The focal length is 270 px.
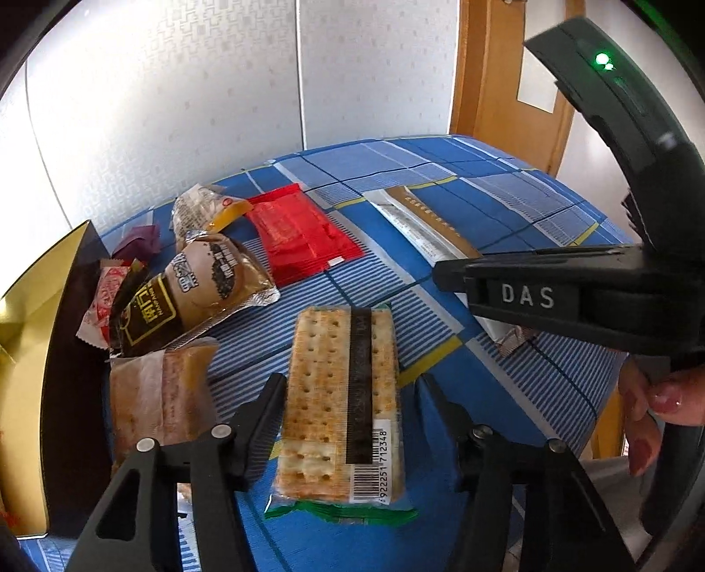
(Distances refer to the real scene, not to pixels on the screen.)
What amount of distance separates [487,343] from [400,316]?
5.3cm

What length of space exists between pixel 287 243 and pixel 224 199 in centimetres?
7.7

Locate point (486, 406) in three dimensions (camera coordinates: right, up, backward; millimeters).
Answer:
(67, -50, -115)

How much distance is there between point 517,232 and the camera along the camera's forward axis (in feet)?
0.700

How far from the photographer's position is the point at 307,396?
0.103 meters

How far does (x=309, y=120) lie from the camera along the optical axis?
353 millimetres

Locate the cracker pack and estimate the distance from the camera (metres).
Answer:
[342,405], 0.100 metres

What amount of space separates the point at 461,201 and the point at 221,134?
1.082 feet

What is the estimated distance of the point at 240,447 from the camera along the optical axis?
0.221 feet

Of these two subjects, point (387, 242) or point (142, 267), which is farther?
point (387, 242)

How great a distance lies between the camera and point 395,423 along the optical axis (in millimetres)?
94

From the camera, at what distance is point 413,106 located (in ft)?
1.394

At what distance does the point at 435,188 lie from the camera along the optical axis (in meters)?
0.264

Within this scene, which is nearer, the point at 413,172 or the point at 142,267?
the point at 142,267

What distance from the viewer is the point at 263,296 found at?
152mm

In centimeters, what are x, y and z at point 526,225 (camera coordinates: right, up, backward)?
(17.7, 8.2, -22.4)

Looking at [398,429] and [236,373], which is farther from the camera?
[236,373]

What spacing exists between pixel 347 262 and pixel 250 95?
0.315 meters
